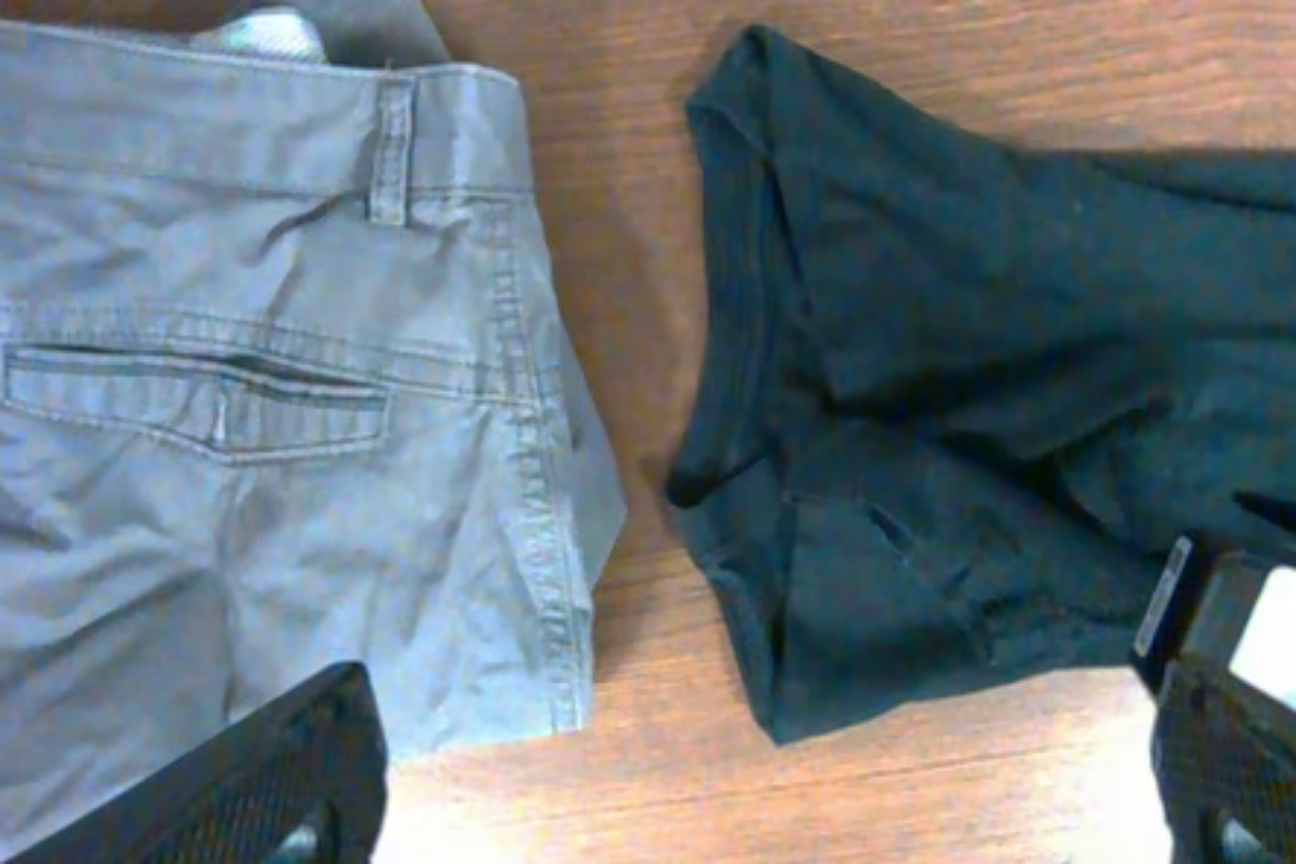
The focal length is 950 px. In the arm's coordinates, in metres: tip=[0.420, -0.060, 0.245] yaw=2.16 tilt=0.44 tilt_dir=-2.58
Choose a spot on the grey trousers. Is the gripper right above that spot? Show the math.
Grey trousers: pixel (226, 450)
Going straight down, the gripper lands at: (764, 462)
Error right in the image ≈ -0.171 m
Error up in the image ≈ 0.006 m
Image right, in the arm's axes = (cos(yaw), sin(yaw)) = (cos(2.16), sin(2.16)) = (-0.556, 0.831)
Image up, in the arm's axes = (-sin(yaw), cos(yaw)) = (-0.831, -0.556)
Move = error right · image right + error up · image up = -0.171 · (-0.556, 0.831) + 0.006 · (-0.831, -0.556) = (0.090, -0.145) m
New position = tip + move = (0.420, -0.060) + (0.090, -0.145) = (0.510, -0.205) m
Distance to move = √(0.090² + (-0.145)²) = 0.171 m
Lined up (within 0.02 m)? 0.171 ≥ 0.02, so no
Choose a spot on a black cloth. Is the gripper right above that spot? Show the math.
Black cloth: pixel (1055, 345)
Going straight down, the gripper lands at: (764, 462)
Error right in the image ≈ 0.105 m
Error up in the image ≈ 0.043 m
Image right, in the arm's axes = (cos(yaw), sin(yaw)) = (cos(2.16), sin(2.16)) = (-0.556, 0.831)
Image up, in the arm's axes = (-sin(yaw), cos(yaw)) = (-0.831, -0.556)
Move = error right · image right + error up · image up = 0.105 · (-0.556, 0.831) + 0.043 · (-0.831, -0.556) = (-0.094, 0.063) m
New position = tip + move = (0.420, -0.060) + (-0.094, 0.063) = (0.326, 0.003) m
Distance to move = √((-0.094)² + 0.063²) = 0.113 m
Lined up (within 0.02 m)? 0.113 ≥ 0.02, so no
